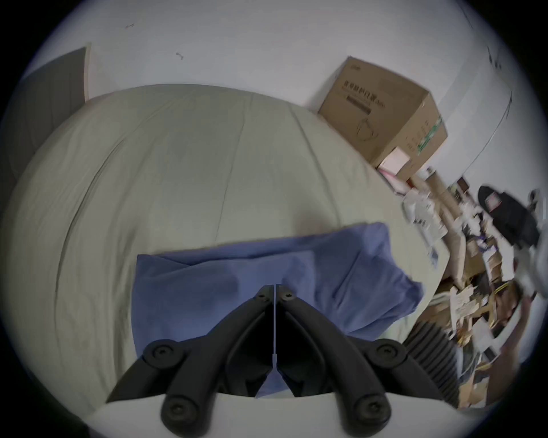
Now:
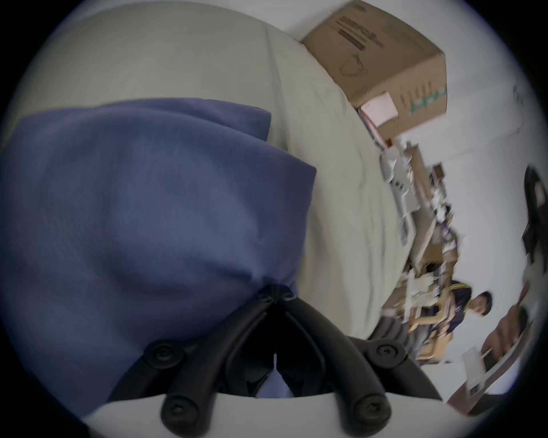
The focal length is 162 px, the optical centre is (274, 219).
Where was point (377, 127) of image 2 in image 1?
[395, 174]
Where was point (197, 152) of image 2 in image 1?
[319, 249]
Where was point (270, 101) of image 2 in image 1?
[331, 208]
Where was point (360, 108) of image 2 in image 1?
[379, 166]
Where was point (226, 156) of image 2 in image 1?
[328, 249]
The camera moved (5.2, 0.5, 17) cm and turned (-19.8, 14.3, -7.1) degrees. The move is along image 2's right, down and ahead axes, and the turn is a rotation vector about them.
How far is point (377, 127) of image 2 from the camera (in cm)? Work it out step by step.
Match in image 1: (395, 174)
Lens distortion: too large to triangulate
Depth ≈ 61.7 cm
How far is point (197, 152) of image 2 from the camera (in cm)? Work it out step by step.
Match in image 1: (319, 249)
Lens distortion: too large to triangulate
Depth ≈ 8.5 cm
